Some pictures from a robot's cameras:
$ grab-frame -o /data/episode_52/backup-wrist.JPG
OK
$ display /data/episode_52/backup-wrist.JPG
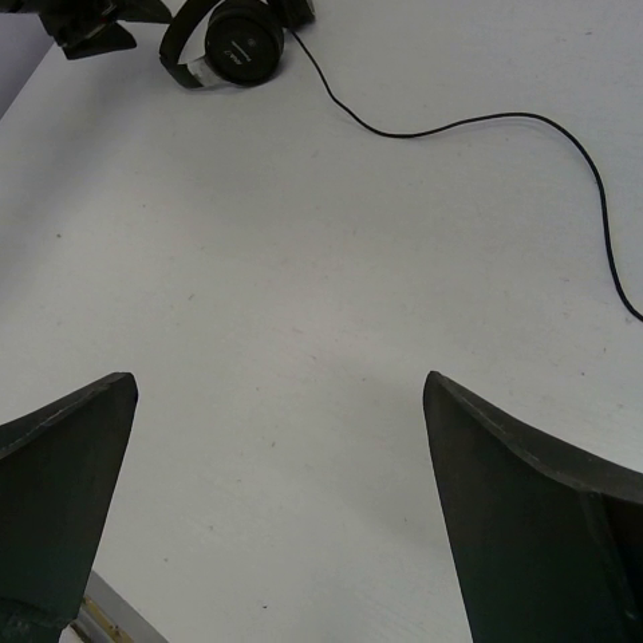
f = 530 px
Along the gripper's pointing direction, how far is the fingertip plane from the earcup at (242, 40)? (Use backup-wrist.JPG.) 396 mm or so.
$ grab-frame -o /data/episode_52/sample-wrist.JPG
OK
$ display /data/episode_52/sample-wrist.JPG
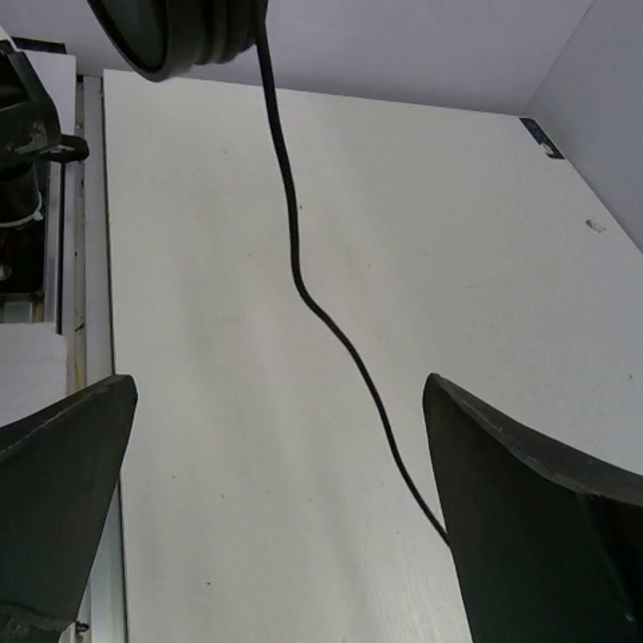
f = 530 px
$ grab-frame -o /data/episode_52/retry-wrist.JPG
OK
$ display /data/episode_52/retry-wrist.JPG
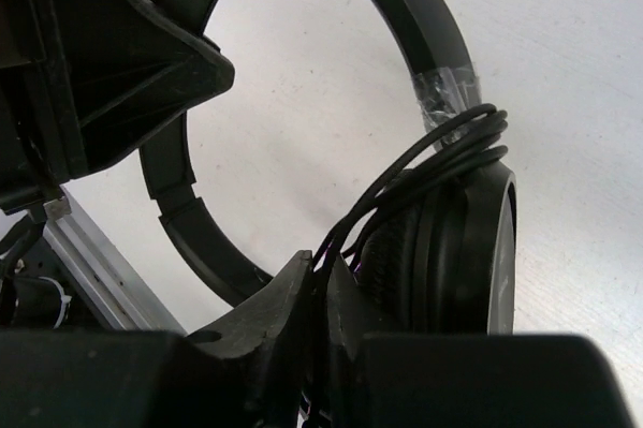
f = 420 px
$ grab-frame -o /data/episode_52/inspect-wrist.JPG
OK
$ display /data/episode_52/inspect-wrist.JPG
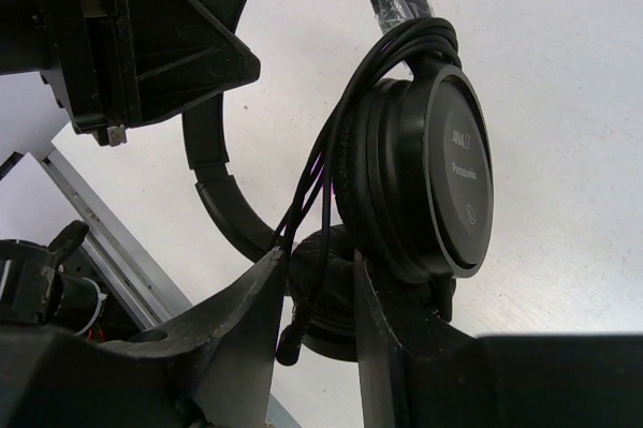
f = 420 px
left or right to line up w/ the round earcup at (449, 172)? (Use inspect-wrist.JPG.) Right, I think.
